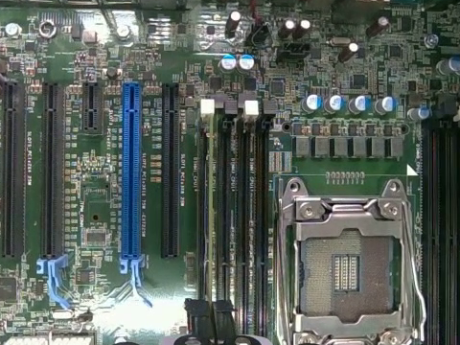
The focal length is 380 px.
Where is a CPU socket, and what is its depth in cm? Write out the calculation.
Position in the image: (349, 294)
Edge pixels: (275, 270), (417, 273)
Size in the image = √((417 − 275)² + (273 − 270)²) = 142 px
Actual size ≈ 7.8 cm
Distance from the camera = focal length × actual size ÷ size in the image = 380 × 7.8 ÷ 142 = 20.9 cm
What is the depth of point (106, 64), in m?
0.20
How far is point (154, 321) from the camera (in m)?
0.20
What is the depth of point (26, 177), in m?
0.20
